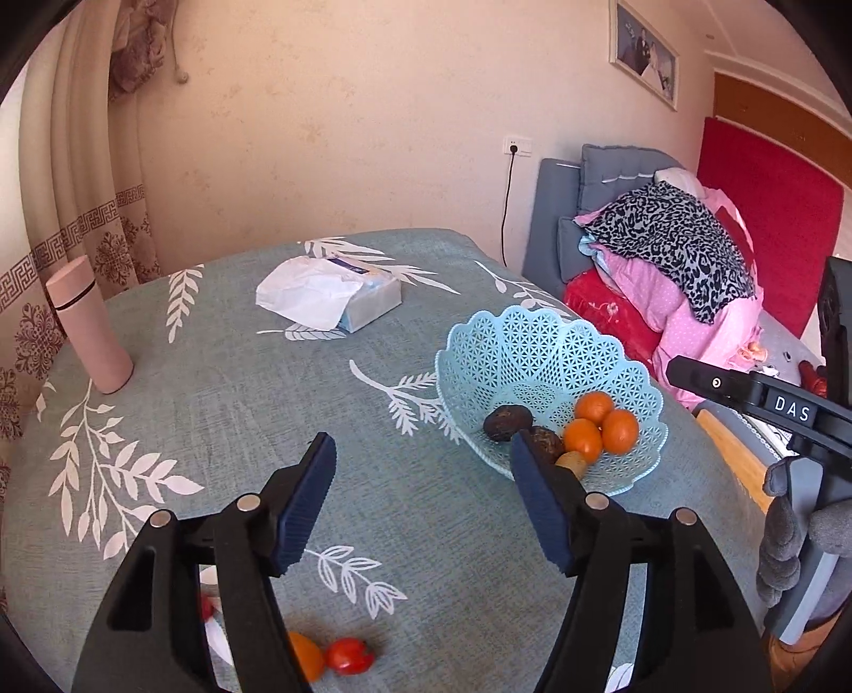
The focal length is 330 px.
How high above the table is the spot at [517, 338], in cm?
approx. 2.9 cm
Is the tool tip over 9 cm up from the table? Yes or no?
yes
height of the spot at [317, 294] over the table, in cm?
approx. 4.6 cm
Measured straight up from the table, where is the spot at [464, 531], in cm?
approx. 0.0 cm
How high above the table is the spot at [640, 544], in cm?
approx. 16.1 cm
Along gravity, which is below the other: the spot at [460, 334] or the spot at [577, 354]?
the spot at [577, 354]
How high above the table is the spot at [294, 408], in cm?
approx. 0.0 cm
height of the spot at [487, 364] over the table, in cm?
approx. 1.6 cm
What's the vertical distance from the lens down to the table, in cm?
approx. 23.1 cm
